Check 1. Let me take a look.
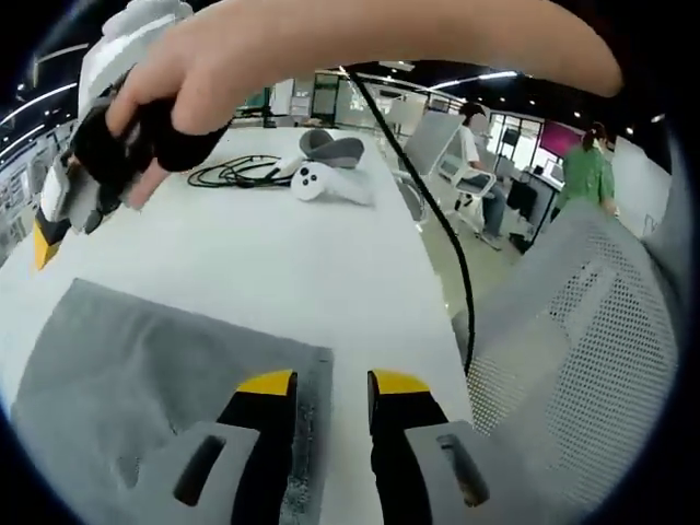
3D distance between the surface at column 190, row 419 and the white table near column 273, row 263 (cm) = 16.5
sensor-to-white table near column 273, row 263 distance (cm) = 22.7
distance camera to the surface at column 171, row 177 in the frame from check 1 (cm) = 42.2
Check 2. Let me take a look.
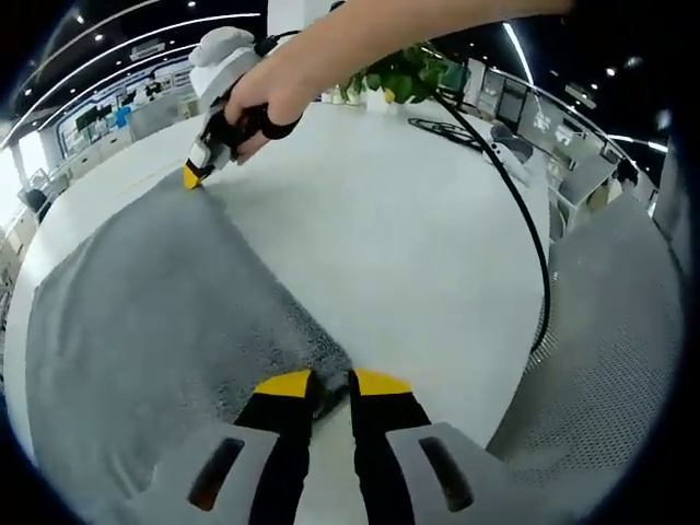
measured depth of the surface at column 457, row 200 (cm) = 27.1
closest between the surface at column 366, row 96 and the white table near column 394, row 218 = white table near column 394, row 218
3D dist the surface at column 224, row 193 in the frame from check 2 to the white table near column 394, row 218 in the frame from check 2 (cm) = 19.7
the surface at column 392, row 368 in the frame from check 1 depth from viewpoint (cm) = 15.3
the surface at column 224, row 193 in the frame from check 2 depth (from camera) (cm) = 24.2
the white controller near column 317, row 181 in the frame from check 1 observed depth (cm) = 33.9
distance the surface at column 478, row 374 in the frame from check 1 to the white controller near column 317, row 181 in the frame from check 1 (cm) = 32.6
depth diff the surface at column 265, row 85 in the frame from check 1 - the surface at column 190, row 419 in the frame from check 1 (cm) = -3.3
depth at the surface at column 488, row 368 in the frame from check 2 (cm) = 12.8
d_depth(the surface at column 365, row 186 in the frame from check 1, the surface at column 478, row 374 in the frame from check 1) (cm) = 28.9
